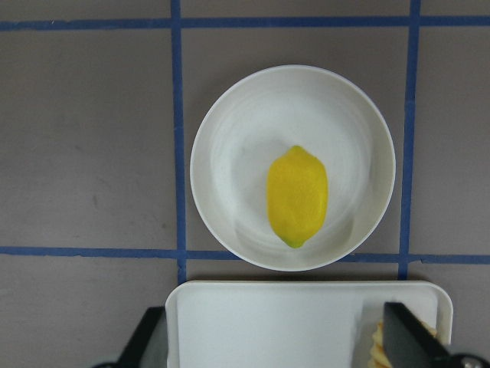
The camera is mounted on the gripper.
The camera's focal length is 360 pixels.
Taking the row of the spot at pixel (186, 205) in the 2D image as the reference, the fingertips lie below it.
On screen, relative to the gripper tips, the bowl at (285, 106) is higher.
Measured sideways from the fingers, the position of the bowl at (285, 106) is 25 mm right.
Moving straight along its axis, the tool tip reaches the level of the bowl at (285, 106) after 215 mm.
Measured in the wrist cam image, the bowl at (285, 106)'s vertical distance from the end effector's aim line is 116 mm up.
